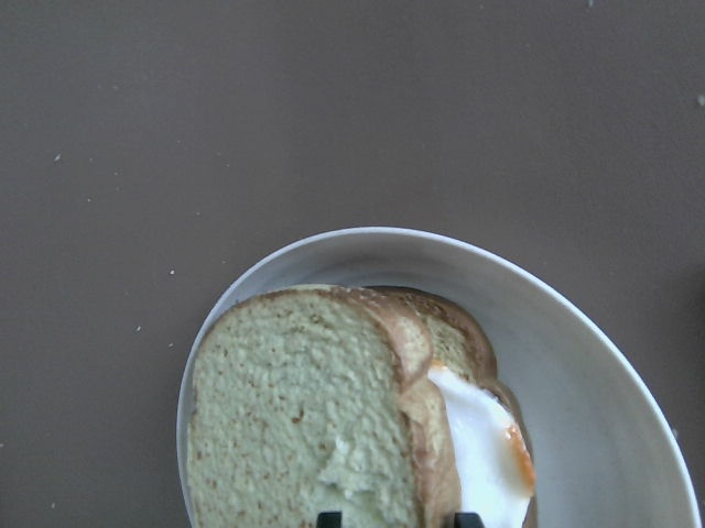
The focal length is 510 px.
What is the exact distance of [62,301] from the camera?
30.5 cm

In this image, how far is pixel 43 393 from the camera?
0.321 m

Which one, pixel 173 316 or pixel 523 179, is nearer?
pixel 523 179

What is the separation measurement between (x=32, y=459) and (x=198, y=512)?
202mm

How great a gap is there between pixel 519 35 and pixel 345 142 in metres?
0.076

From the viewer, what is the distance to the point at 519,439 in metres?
0.162

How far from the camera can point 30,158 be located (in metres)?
0.309

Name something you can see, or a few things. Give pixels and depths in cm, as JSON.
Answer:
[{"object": "egg", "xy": [479, 436], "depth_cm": 16.4}]

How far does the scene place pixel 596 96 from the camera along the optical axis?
0.555 ft

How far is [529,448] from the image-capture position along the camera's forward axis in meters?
0.183

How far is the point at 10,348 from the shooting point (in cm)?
33.4

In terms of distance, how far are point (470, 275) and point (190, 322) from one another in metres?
0.152

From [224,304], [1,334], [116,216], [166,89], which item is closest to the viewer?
[224,304]

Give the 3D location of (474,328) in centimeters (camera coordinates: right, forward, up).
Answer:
(4.2, 17.8, -2.3)

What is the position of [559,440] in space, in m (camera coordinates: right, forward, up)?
(0.072, 0.179, -0.063)

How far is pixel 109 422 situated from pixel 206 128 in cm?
17.9

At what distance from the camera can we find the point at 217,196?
0.803 ft

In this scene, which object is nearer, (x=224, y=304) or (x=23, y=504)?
(x=224, y=304)
